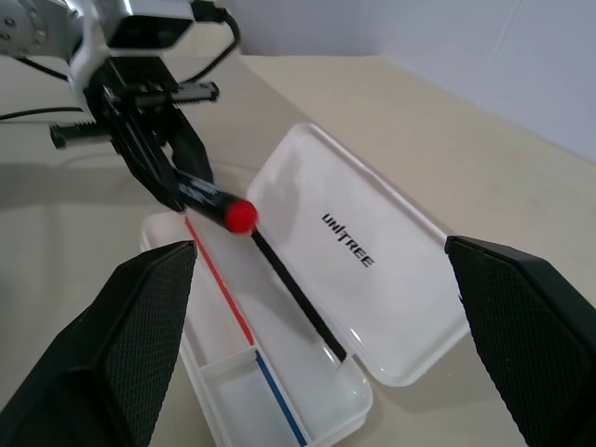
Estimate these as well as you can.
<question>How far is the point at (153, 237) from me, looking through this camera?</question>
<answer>About 28.4 centimeters</answer>
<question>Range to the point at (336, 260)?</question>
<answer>About 25.5 centimeters</answer>
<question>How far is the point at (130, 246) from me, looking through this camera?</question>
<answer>About 28.2 centimeters</answer>
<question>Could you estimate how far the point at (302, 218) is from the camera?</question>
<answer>About 27.5 centimeters</answer>
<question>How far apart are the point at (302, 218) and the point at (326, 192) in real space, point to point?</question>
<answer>About 2.7 centimeters</answer>
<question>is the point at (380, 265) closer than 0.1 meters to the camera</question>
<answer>No</answer>
